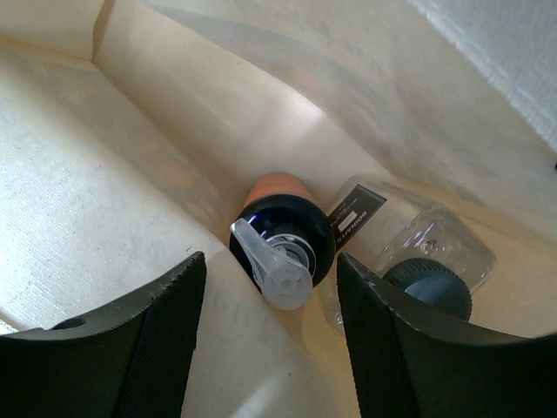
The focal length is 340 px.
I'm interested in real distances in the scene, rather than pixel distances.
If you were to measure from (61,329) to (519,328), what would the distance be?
1.313 feet

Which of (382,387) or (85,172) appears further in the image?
(85,172)

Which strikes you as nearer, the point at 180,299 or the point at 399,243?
the point at 180,299

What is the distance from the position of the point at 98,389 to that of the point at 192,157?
0.808 feet

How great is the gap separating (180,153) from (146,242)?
0.568 feet

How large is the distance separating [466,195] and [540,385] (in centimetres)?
12.4

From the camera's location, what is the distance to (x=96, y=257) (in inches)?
4.69

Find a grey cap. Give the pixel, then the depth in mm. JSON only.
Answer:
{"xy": [436, 288], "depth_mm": 130}

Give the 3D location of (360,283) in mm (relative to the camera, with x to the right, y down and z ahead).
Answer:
(27, 23, 112)

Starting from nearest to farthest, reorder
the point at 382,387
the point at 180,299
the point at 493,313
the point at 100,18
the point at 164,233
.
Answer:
1. the point at 382,387
2. the point at 180,299
3. the point at 164,233
4. the point at 100,18
5. the point at 493,313

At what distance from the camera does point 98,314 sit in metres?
0.082

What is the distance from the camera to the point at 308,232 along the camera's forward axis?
0.167 m

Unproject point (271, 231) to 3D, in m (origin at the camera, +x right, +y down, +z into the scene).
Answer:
(-0.003, 0.009, 0.158)

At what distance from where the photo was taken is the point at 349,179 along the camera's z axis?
11.54 inches

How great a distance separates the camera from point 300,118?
0.286m

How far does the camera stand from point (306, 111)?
284mm

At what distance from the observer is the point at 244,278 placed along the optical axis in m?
0.138

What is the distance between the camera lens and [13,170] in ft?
0.394
